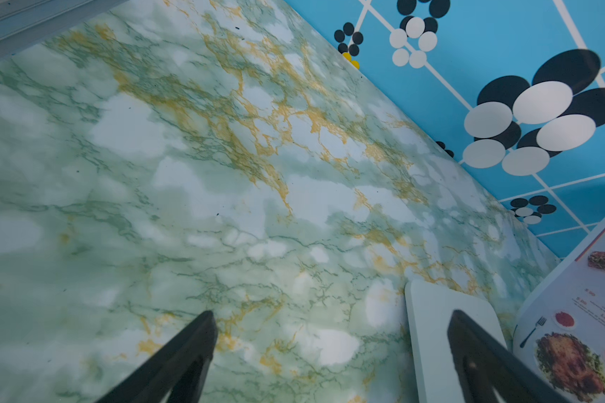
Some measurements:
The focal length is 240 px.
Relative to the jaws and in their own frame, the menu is 274 millimetres right, 162 millimetres down and 95 millimetres forward.
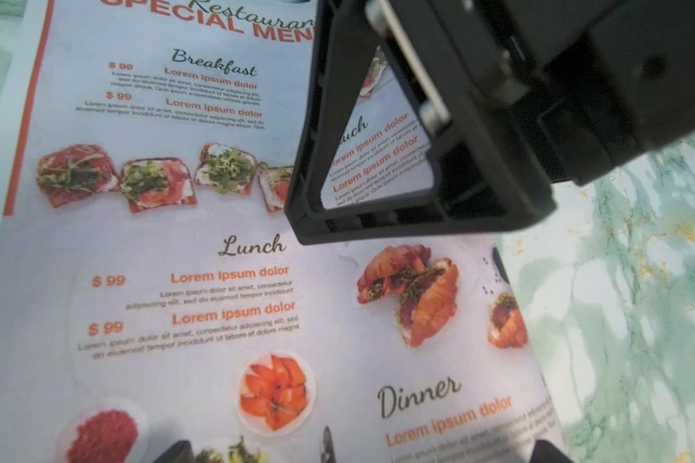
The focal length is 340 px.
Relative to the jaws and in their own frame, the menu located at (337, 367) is 7 millimetres left, 0 millimetres up and 34 millimetres forward.
